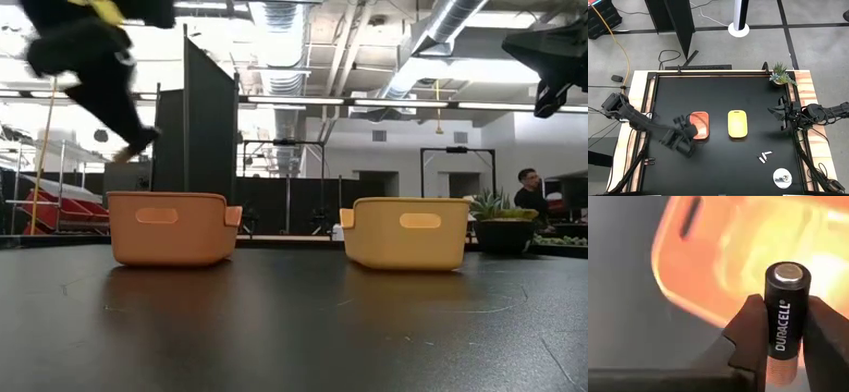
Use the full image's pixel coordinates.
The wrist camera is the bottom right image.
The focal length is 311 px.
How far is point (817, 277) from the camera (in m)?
0.219
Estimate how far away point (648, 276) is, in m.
0.282
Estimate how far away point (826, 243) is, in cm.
22.6
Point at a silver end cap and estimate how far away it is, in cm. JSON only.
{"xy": [788, 277], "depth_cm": 9.2}
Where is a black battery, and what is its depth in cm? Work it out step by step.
Position in the image: (785, 317)
Edges: (784, 360), (789, 262)
Size in pixels = √((789 − 784)² + (360 − 262)²) = 98 px
True size ≈ 3.2 cm
Distance from the camera = focal length × true size / size in pixels = 311 × 3.2 / 98 = 10.2 cm
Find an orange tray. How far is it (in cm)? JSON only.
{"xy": [829, 246], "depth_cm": 22.5}
